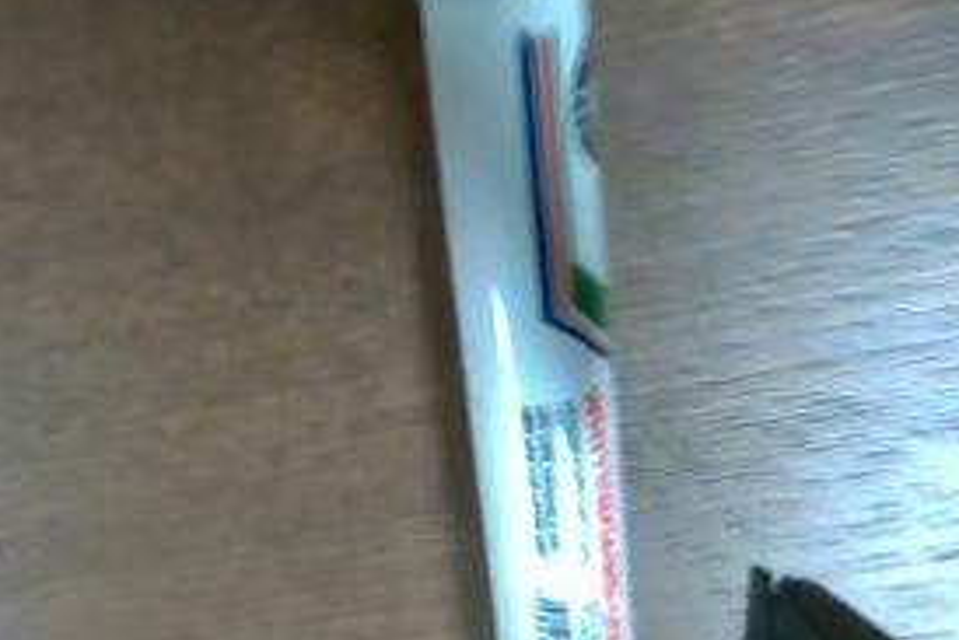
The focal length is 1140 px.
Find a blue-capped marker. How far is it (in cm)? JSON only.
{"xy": [516, 292], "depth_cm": 11.0}
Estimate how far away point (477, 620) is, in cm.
14.3
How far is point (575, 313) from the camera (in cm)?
11.1
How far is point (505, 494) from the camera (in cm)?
12.0
